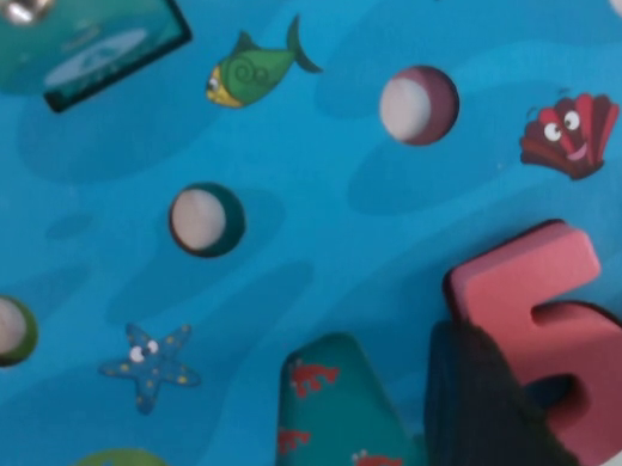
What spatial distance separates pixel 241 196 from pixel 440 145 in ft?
0.11

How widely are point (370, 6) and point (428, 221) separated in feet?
0.11

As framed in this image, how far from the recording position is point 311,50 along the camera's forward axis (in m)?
0.11

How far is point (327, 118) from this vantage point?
0.11m

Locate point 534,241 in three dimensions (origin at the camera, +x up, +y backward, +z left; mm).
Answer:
(-1, -113, -34)

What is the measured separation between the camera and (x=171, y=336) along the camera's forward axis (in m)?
0.12

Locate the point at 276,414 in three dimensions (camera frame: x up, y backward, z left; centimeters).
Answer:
(-3.1, -12.4, 0.6)

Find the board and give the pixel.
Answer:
(309,232)

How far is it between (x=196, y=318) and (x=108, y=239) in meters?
0.02

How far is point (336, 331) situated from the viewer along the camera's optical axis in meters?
0.12

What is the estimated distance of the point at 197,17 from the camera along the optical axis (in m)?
0.11

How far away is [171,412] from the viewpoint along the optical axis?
12.3 cm

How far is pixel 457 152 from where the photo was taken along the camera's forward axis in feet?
0.38

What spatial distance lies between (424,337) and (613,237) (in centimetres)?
3.4

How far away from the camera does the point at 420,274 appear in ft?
0.39
